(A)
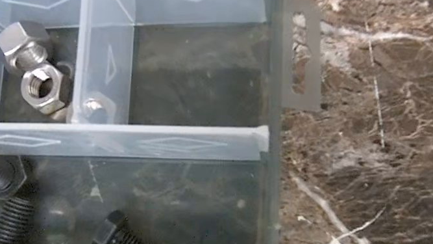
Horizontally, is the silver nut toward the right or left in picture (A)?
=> left
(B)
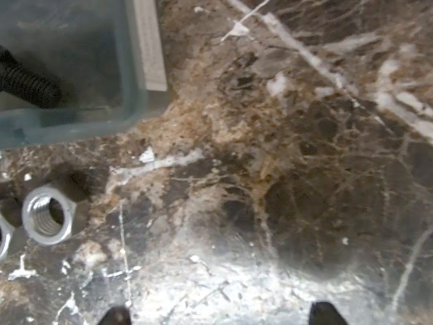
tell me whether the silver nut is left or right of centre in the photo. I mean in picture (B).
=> left
